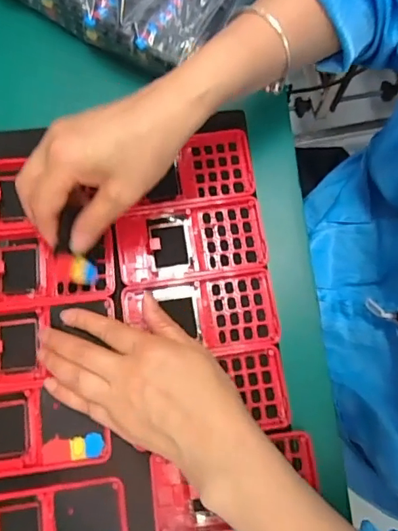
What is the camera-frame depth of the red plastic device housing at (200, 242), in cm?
40.3
